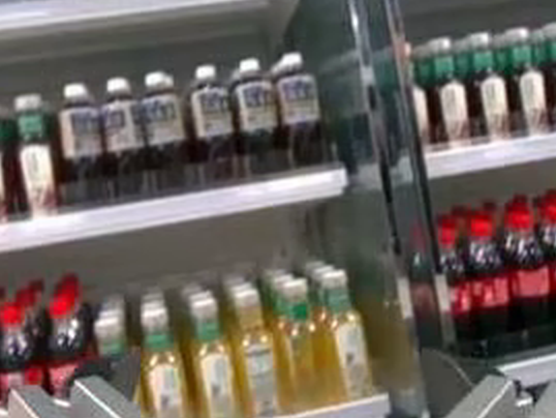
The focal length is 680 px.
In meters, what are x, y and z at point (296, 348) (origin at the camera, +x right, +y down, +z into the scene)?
(0.027, 0.219, 1.082)

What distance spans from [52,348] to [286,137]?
49.6 centimetres

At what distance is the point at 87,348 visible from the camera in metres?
1.03

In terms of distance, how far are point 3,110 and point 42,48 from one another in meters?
0.19

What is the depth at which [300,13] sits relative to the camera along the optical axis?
3.855ft

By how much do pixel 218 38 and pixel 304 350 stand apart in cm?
60.3

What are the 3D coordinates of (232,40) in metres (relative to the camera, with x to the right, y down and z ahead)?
(-0.089, -0.324, 1.303)

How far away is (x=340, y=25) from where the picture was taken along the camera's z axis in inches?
40.68

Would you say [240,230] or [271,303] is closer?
[271,303]

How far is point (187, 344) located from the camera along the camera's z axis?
3.541 feet

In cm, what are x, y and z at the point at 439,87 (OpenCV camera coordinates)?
(27.2, -20.6, 117.3)

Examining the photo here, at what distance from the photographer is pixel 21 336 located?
1003mm

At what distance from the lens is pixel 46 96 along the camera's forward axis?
1306mm

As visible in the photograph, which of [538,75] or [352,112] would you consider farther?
[538,75]

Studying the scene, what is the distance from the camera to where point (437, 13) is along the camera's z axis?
4.517ft

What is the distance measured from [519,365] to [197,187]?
1.932ft

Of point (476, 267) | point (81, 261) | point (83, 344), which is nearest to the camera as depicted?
point (83, 344)

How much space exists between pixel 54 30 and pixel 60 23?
0.02 meters

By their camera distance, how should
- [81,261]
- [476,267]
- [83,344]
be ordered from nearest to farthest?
1. [83,344]
2. [476,267]
3. [81,261]

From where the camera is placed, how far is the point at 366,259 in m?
1.08

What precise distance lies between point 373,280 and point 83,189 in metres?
0.47

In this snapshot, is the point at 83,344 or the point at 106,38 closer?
the point at 83,344

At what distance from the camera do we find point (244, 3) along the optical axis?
1.11 m
